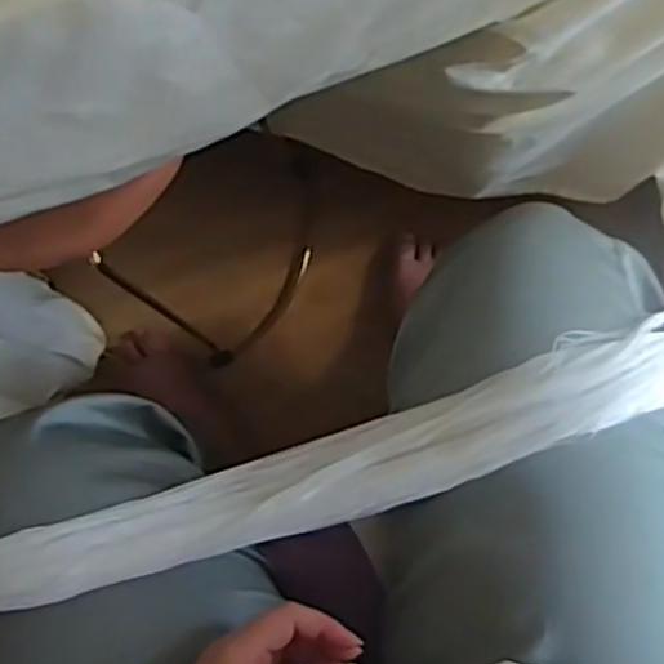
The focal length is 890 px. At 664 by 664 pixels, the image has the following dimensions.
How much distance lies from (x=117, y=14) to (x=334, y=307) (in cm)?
75.7

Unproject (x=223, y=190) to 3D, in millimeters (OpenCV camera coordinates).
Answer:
(-125, -160, 1052)

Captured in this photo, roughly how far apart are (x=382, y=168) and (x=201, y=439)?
397mm

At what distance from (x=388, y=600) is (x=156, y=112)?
1.095 ft

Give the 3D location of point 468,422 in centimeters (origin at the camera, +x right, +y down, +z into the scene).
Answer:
(8.0, 5.3, 51.5)

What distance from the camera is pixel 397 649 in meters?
0.556

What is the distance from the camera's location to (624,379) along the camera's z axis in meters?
0.504

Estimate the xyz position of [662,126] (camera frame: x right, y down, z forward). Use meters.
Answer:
(0.302, -0.185, 0.843)

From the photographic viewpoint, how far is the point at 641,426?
1.662 feet

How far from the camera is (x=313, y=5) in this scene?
43.2 centimetres

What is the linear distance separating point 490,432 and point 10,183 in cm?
29.7

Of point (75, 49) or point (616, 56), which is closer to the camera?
point (75, 49)

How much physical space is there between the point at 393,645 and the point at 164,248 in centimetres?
60.2

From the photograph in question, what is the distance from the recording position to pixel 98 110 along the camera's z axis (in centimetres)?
44.1

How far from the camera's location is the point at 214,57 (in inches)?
17.35

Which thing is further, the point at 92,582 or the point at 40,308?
the point at 40,308

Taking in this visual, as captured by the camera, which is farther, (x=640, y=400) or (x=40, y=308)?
(x=40, y=308)

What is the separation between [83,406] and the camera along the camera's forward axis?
62.6 cm

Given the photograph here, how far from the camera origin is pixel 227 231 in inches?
42.02

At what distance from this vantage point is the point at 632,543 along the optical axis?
48.9cm

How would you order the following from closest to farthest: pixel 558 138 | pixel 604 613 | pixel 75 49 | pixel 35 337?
pixel 75 49
pixel 604 613
pixel 558 138
pixel 35 337

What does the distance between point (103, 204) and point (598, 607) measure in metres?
0.433

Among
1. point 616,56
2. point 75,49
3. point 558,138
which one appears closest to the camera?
point 75,49
